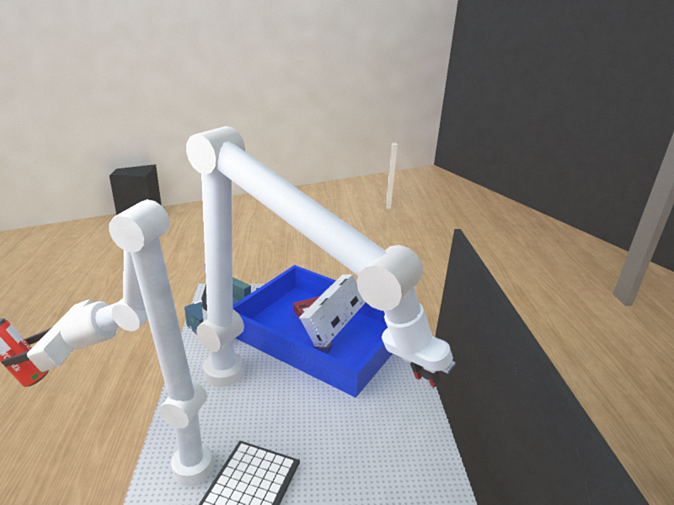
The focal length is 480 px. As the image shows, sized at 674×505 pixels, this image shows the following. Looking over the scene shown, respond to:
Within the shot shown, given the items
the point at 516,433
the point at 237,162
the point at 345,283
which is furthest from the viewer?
the point at 345,283

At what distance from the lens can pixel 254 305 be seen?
1.33 m

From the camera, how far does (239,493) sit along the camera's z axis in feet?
2.82

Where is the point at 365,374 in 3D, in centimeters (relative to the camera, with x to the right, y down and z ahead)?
(6.5, 27.9, 110.8)

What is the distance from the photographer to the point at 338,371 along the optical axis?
3.606 feet

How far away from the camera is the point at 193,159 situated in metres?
0.86

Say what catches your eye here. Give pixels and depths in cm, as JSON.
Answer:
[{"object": "box", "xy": [332, 310], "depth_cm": 122.5}]

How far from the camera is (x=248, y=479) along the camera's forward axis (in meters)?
0.89

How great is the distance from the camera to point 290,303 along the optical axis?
4.648 ft

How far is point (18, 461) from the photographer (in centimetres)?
189.1

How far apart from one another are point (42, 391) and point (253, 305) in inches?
59.49

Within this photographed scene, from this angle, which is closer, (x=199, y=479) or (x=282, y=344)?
(x=199, y=479)

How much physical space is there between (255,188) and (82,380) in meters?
1.97

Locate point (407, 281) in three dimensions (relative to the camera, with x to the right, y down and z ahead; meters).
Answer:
(0.099, 0.041, 0.677)

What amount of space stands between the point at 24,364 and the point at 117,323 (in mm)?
235

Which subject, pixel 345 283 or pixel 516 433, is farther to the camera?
pixel 345 283

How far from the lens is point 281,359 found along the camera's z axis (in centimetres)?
119.5

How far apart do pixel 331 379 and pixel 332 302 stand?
19.8 centimetres
